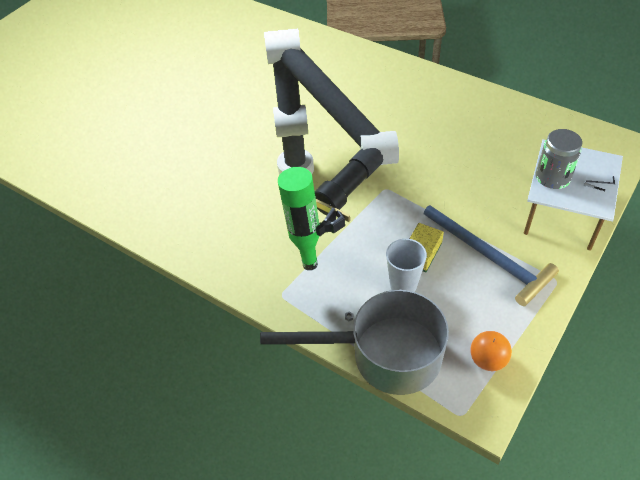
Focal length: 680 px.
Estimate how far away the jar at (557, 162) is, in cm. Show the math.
True size ≈ 11.7 cm
Edge pixels: (549, 187), (568, 130)
Apparent size = √((568 − 549)² + (187 − 130)²) = 60 px
Distance = focal length × true size ÷ apparent size = 680 × 11.7 ÷ 60 = 132.6 cm
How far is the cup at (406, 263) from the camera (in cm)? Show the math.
True size ≈ 9.8 cm
Edge pixels: (406, 239), (406, 289)
Apparent size = 289 − 239 = 50 px
Distance = focal length × true size ÷ apparent size = 680 × 9.8 ÷ 50 = 133.3 cm
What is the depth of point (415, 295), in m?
1.26
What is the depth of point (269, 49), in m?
1.38
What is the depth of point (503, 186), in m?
1.54
